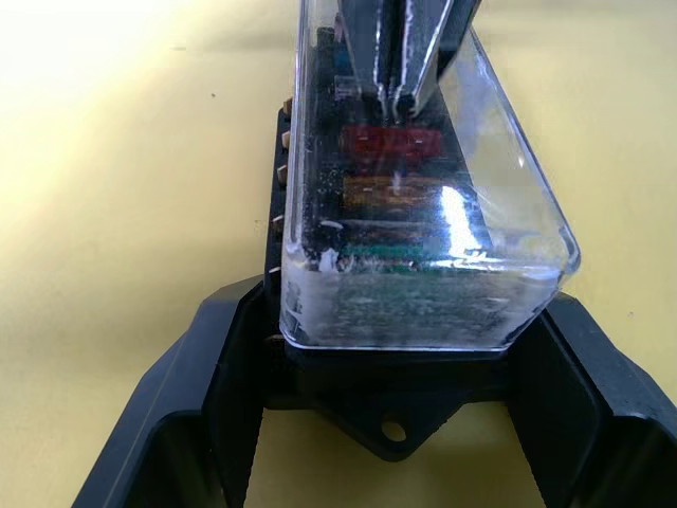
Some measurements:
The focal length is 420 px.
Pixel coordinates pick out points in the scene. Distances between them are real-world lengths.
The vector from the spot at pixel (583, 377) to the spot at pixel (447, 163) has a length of 3.9 cm.
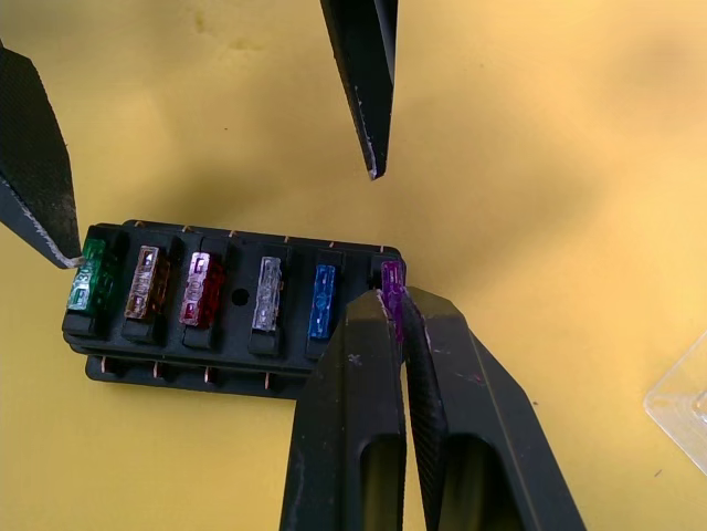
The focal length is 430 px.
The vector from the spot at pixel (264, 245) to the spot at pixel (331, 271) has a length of 2.3 cm.
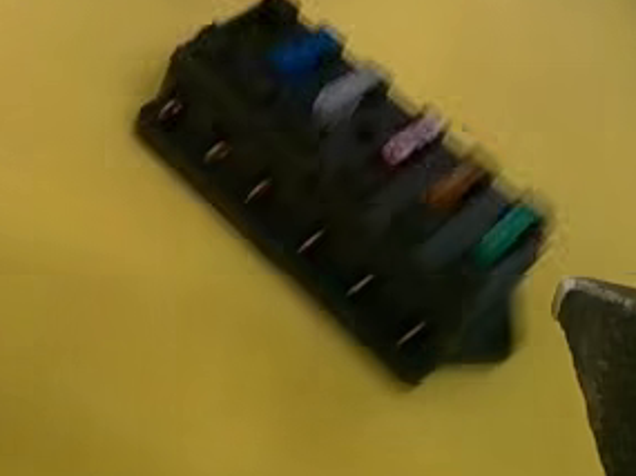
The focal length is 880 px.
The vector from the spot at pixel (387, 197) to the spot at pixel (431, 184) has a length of 1.3 cm.
